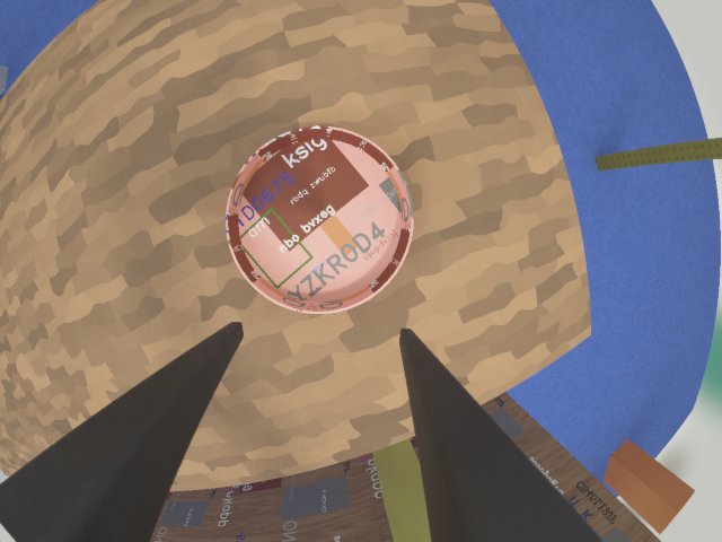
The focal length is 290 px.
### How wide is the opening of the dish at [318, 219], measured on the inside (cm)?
12.5

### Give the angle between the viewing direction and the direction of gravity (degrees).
11

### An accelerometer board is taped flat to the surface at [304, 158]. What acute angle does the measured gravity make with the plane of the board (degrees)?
90

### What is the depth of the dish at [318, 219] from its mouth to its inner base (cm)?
2.0

